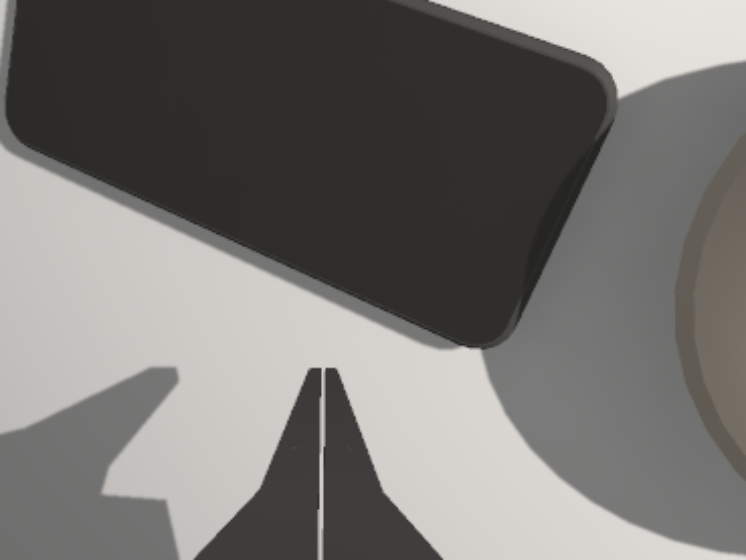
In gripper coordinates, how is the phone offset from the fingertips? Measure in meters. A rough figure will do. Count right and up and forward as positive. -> -0.01, 0.04, 0.05
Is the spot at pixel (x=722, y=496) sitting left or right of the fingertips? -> right
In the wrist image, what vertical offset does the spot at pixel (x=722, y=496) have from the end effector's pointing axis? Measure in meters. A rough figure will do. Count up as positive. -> -0.04
